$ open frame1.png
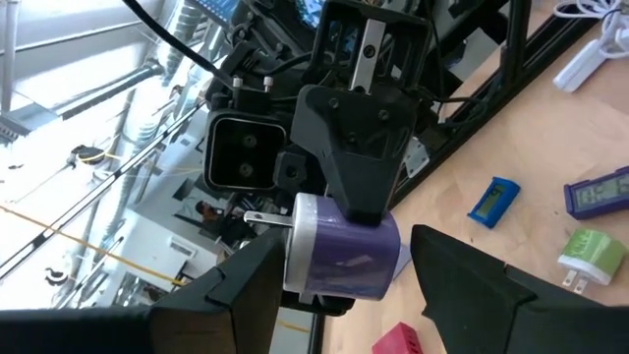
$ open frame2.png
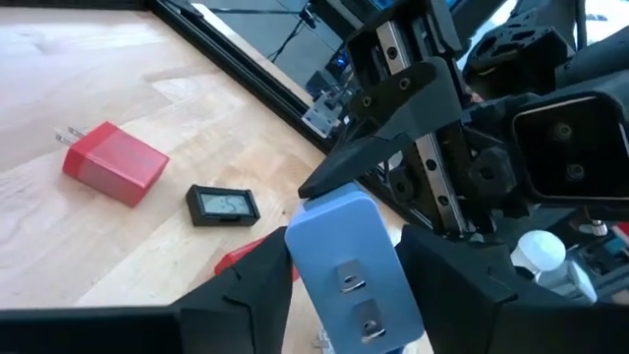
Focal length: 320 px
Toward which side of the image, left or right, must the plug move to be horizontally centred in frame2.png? right
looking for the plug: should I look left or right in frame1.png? right
